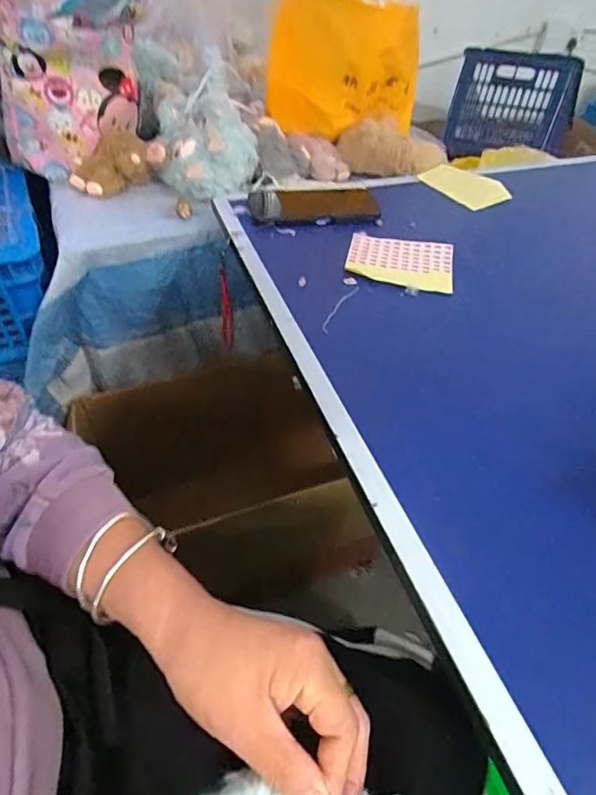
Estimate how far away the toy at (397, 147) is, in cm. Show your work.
Opposite edges: (335, 145), (444, 151)
Real size ≈ 17.4 cm
Size in pixels = √((444 − 335)² + (151 − 145)²) = 109 px
Focal length ≈ 480 px
Depth = focal length × real size ÷ size in pixels = 480 × 17.4 ÷ 109 = 76.6 cm
